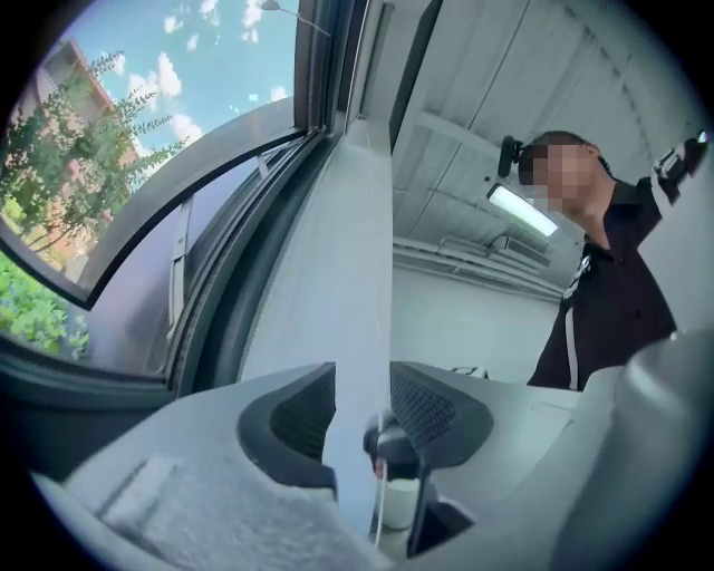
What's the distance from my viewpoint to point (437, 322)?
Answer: approx. 1.9 metres
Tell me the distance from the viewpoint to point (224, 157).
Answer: approx. 0.3 metres
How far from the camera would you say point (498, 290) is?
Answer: approx. 2.3 metres
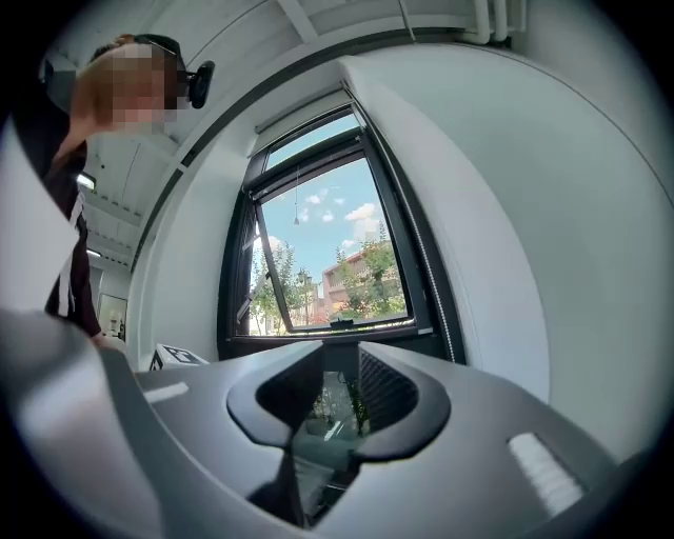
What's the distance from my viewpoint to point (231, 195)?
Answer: approx. 0.7 metres
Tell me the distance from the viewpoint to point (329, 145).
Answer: approx. 0.6 metres
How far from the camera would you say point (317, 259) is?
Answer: approx. 0.7 metres
